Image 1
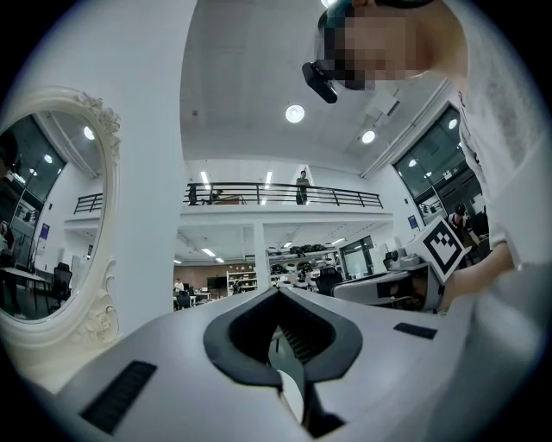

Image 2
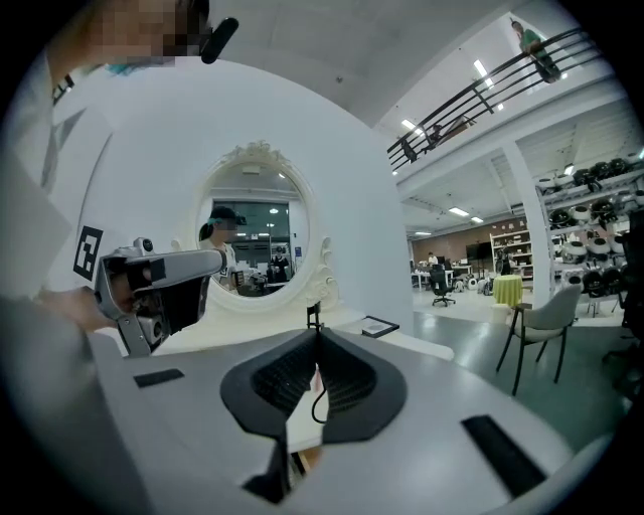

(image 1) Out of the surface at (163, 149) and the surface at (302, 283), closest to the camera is the surface at (163, 149).
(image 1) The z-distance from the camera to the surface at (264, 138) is 3.70 meters.
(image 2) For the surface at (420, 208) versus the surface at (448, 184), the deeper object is the surface at (420, 208).
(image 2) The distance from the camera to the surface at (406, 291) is 0.85 meters.
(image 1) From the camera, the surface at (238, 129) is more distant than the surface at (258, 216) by 0.47 meters.
